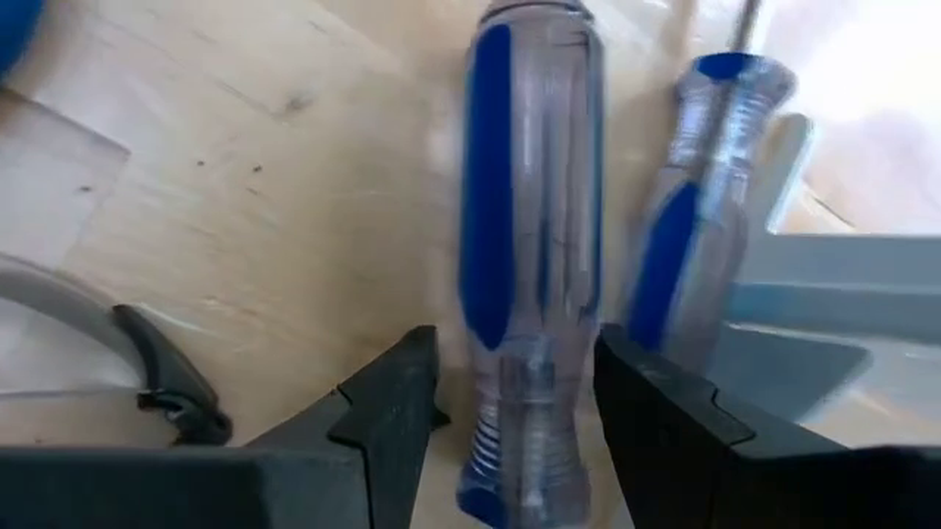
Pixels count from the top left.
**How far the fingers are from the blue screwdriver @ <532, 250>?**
about 29 millimetres

